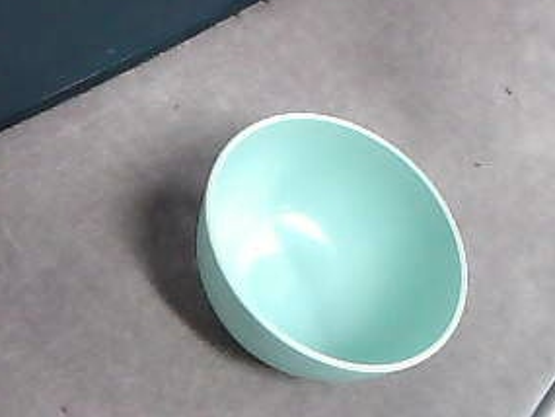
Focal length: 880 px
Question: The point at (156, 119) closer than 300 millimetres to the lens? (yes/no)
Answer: No

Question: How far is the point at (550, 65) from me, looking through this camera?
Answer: 591 millimetres

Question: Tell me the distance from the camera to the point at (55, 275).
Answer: 360 millimetres

